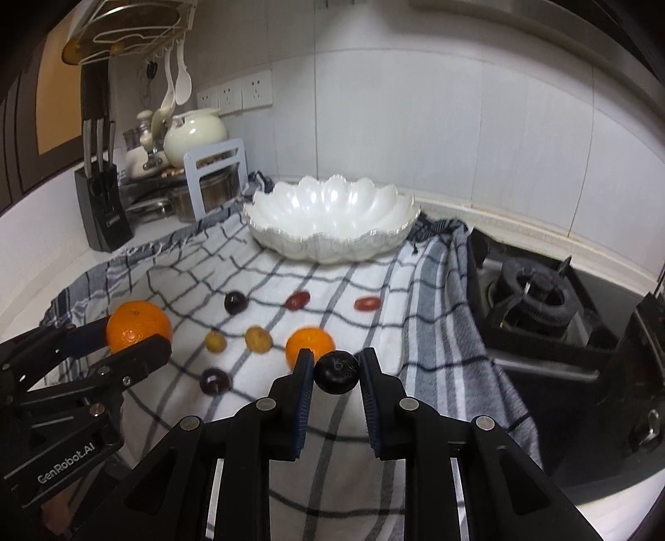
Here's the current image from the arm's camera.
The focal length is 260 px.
Question: Which is farther out, point (169, 309) or point (358, 365)? Format: JSON
Answer: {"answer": "point (169, 309)"}

Question: How far from point (464, 310) is point (385, 267) in inches? Format: JSON
Answer: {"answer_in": 6}

Question: Can you measure point (200, 187) to point (169, 309) in inches? Format: JSON
Answer: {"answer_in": 11}

Question: Is it the case that point (464, 310) is closer to the camera than point (385, 267)? Format: JSON
Answer: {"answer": true}

Question: Distance of point (405, 250) from the lens in inches? Format: JSON
Answer: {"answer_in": 15}

Question: Point (200, 187) is how far from the camera in inches? Format: JSON
Answer: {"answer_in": 17}

